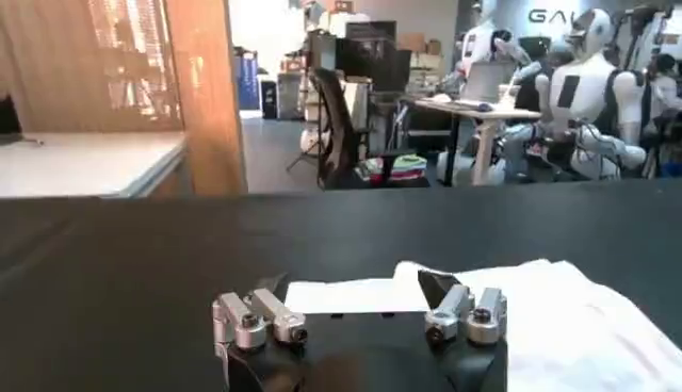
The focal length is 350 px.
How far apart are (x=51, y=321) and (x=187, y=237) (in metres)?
0.164

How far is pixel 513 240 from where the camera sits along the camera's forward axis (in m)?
0.449

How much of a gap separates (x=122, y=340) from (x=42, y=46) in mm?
1327

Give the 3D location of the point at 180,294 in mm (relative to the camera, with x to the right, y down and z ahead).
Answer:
(-150, 93, 332)

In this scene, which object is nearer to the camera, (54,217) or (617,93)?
(54,217)

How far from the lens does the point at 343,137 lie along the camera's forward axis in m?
1.594

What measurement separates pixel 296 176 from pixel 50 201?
2.833 m

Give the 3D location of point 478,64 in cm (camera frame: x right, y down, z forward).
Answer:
(80.9, -76.0, 201.3)

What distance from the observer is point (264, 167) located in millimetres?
3628

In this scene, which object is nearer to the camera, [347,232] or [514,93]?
[347,232]

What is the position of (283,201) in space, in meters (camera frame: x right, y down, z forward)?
(-0.086, 0.008, 0.557)

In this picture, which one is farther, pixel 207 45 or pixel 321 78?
pixel 321 78

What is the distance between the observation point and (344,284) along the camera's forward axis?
348 mm

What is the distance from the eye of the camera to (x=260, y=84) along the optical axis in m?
6.215

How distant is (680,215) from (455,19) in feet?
23.124

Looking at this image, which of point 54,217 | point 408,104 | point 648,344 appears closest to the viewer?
point 648,344

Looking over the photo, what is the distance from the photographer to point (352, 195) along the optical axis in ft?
1.927

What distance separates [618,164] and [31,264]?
2.239m

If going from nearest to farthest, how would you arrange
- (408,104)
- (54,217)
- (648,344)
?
1. (648,344)
2. (54,217)
3. (408,104)

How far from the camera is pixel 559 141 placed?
157.6 centimetres

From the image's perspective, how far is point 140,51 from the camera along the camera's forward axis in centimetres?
120.1

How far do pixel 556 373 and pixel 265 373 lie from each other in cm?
21.1

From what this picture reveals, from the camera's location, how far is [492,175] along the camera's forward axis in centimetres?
311.5
